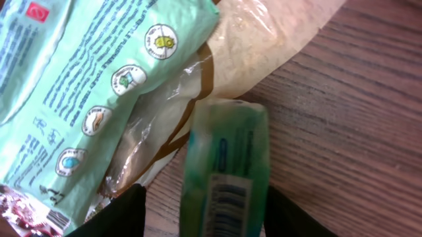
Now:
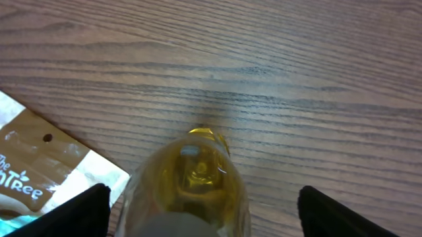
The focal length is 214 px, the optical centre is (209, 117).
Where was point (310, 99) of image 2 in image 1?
out of view
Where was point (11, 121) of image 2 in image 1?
out of view
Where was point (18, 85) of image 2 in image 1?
out of view
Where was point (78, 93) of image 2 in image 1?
out of view
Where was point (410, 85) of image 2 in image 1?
out of view
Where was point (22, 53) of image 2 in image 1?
out of view
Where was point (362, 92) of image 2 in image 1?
out of view
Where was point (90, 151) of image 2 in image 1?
out of view
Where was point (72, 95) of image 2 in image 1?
out of view
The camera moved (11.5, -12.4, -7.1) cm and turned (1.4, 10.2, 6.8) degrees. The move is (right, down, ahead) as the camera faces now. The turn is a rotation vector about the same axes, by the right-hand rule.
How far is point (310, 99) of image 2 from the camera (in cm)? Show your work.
In image 1: out of view, so can't triangulate
Estimated depth ≈ 19.1 cm
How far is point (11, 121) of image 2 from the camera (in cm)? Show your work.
In image 1: out of view, so can't triangulate
Estimated depth ≈ 18.2 cm
